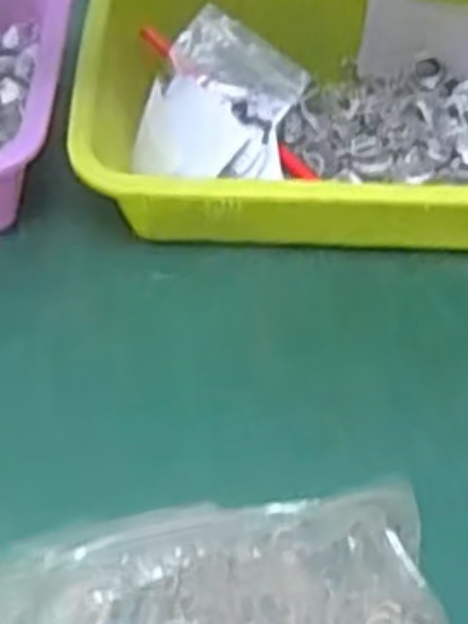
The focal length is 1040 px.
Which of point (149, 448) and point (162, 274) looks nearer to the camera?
point (149, 448)

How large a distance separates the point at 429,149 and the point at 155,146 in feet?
0.536

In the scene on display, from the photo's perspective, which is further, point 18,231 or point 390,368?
point 18,231

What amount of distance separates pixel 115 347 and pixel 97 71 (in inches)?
6.00

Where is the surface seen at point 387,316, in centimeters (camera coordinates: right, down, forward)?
(8.6, 0.2, 58.7)

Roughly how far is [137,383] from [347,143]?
0.204m

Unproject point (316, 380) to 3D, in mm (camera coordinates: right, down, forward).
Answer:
(45, 37, 565)

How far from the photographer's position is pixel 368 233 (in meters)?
0.597

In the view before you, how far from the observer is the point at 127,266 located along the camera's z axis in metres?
0.623

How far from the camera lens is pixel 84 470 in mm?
546

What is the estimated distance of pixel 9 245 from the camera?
2.090ft

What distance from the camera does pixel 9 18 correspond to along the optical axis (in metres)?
0.754

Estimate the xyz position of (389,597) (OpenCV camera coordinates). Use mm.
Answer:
(70, 130, 460)

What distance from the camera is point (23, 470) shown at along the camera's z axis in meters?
0.547

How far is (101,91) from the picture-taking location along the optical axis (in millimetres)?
607

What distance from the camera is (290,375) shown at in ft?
1.864

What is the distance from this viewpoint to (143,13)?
2.155 feet

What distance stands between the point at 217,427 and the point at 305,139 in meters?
0.202

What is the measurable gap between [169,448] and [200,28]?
25.9 centimetres

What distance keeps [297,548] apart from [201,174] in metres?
0.220
